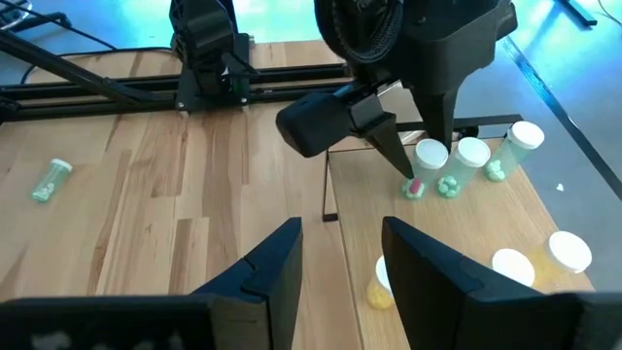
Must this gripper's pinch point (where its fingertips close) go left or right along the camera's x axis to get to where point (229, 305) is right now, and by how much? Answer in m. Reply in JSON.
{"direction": "left", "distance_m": 0.022}

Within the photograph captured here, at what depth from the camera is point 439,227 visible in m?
0.285

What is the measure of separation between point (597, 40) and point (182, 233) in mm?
2926

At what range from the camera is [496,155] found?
0.998ft

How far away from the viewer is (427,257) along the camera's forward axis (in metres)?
0.075

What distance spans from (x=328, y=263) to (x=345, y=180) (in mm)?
151

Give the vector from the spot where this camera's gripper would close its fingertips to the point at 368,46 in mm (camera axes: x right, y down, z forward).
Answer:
(25, -106, 106)

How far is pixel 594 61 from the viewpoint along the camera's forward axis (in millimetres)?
2035

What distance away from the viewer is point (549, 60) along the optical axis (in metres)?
2.040

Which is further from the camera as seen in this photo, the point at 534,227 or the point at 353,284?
the point at 534,227

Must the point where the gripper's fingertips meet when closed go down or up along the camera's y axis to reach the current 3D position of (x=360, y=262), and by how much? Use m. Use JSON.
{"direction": "down", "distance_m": 0.055}

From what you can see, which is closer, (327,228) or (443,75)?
(443,75)

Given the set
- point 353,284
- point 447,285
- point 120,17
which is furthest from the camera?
point 120,17

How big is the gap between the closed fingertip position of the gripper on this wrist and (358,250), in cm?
16.8

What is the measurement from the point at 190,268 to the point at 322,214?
18.8cm

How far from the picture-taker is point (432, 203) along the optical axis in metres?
0.299

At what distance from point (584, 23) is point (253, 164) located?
2934mm

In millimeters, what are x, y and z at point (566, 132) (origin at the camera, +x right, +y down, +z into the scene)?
(1346, -227, 1686)

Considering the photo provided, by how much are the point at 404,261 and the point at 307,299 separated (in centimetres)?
32.8

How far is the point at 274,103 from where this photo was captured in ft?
1.876

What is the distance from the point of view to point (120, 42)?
0.660 metres

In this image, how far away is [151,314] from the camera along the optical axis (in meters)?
0.035

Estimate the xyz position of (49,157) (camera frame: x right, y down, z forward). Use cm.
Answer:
(-42.2, -2.6, 48.9)

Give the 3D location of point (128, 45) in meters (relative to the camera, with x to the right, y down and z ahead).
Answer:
(-0.396, -0.272, 0.654)

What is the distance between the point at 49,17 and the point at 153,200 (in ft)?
1.855

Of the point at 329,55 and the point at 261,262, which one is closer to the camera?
the point at 261,262

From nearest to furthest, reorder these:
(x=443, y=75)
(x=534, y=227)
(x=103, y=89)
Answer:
(x=443, y=75) < (x=534, y=227) < (x=103, y=89)
